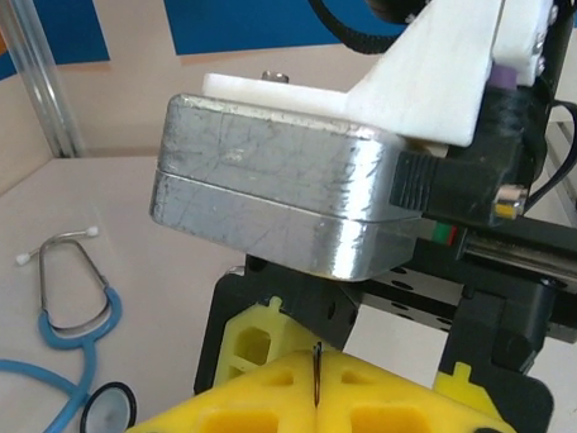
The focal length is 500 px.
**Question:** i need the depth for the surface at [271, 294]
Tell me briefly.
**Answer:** 139 millimeters from the camera.

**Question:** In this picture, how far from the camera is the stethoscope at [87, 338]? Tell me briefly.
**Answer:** Estimated at 412 millimeters.

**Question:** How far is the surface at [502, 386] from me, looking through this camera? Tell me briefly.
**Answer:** The surface at [502, 386] sits about 109 millimeters away.

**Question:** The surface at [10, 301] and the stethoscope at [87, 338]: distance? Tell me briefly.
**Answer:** The distance is about 123 millimeters.

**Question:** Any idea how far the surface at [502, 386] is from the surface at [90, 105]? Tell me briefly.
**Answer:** Somewhere around 823 millimeters.

